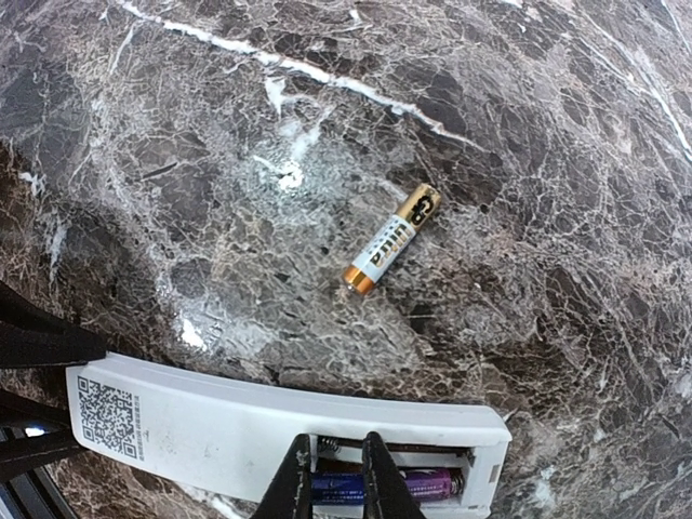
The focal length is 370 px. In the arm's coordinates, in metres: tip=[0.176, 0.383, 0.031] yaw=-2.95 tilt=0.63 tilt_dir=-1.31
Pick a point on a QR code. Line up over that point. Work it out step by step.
QR code: pixel (109, 410)
Going straight down, the gripper lands at: (341, 426)
Gap right in the picture ≈ -0.076 m
Gap up in the picture ≈ 0.003 m
Picture right, in the arm's axes = (cos(yaw), sin(yaw)) = (cos(-2.95), sin(-2.95)) = (-0.982, -0.190)
Picture up, in the arm's axes = (-sin(yaw), cos(yaw)) = (0.190, -0.982)
Move = gap right × picture right + gap up × picture up = -0.076 × (-0.982, -0.190) + 0.003 × (0.190, -0.982) = (0.075, 0.011) m
Target = tip + move = (0.176, 0.383) + (0.075, 0.011) = (0.251, 0.394) m
Distance to move = √(0.075² + 0.011²) = 0.076 m
Lined up before the move (within 0.02 m)? 0.076 ≥ 0.02, so no
